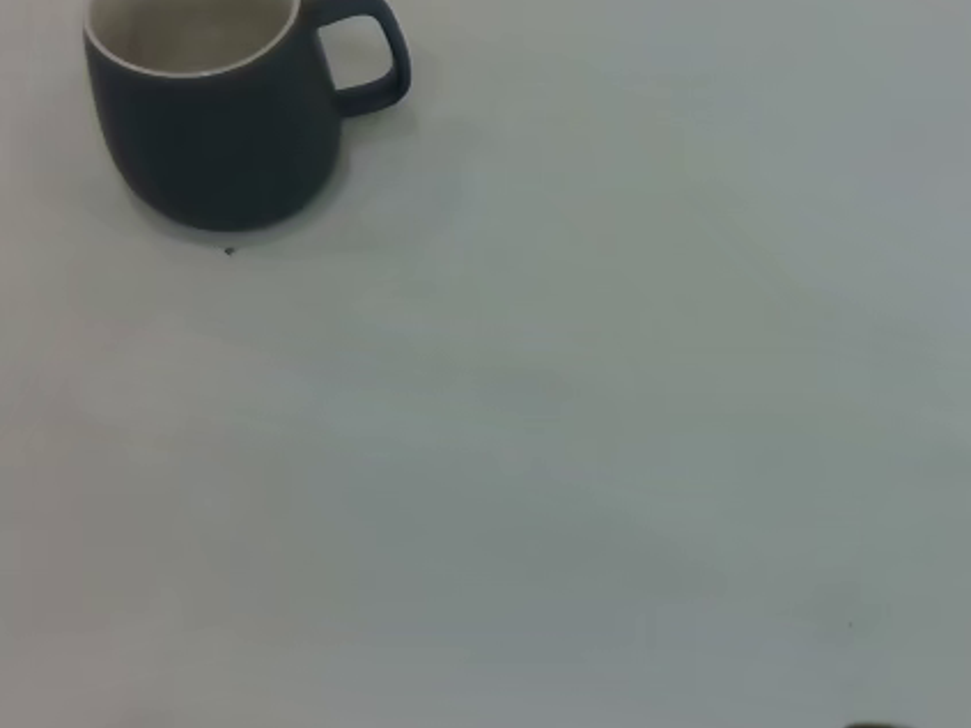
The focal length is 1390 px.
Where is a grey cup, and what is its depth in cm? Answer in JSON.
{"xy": [212, 134], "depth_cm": 53.8}
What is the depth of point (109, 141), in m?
0.570
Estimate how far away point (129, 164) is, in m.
0.565
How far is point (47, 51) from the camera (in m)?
0.635
